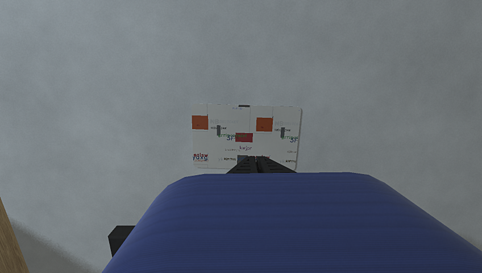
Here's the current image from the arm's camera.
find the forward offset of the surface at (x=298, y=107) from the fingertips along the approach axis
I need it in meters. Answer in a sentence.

The forward distance from the fingertips along the gripper's pointing direction to the surface at (x=298, y=107) is 0.024 m.

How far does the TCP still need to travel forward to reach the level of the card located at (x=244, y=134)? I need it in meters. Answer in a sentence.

In the pointing direction, the distance still to close between the jaws and the card located at (x=244, y=134) is 0.025 m.

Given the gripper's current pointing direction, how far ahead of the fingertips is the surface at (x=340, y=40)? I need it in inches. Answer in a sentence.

Measured along the approach axis, the fingertips are short of the surface at (x=340, y=40) by 1.0 in.

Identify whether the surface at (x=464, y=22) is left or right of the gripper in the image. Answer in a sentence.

Relative to the gripper, the surface at (x=464, y=22) is on the right.

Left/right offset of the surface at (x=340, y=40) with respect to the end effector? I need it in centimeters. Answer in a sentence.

Measured left/right from the fingertips, the surface at (x=340, y=40) sits 6.1 cm to the right.

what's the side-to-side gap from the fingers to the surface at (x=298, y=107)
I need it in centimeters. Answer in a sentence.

The lateral offset of the surface at (x=298, y=107) from the gripper fingertips is 3.4 cm to the right.

